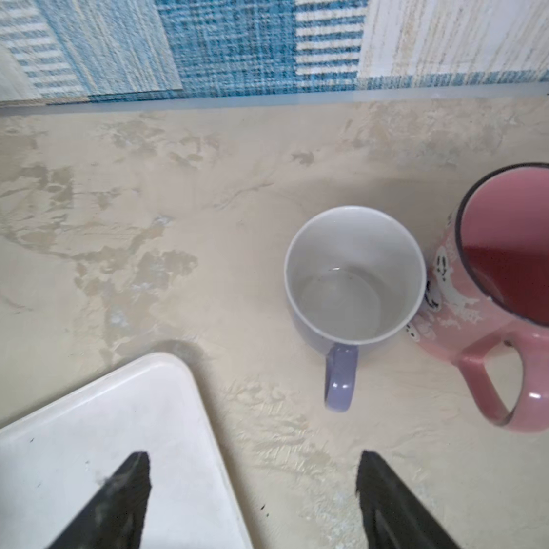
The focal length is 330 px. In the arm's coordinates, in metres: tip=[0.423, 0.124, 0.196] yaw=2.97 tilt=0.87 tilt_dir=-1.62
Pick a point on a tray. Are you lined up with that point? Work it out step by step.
Tray: pixel (105, 430)
Spot straight below the gripper: (284, 450)
Error right in the picture ≈ -0.150 m
Error up in the picture ≈ 0.014 m
Picture right, in the arm's axes = (cos(yaw), sin(yaw)) = (cos(2.97), sin(2.97)) = (-0.985, 0.171)
Picture up, in the arm's axes = (-sin(yaw), cos(yaw)) = (-0.171, -0.985)
Move = error right × picture right + error up × picture up = -0.150 × (-0.985, 0.171) + 0.014 × (-0.171, -0.985) = (0.145, -0.039) m
Goal = tip + move = (0.423, 0.124) + (0.145, -0.039) = (0.568, 0.085) m
Distance to move = √(0.145² + (-0.039)²) = 0.150 m
Lined up (within 0.02 m)? 0.150 ≥ 0.02, so no
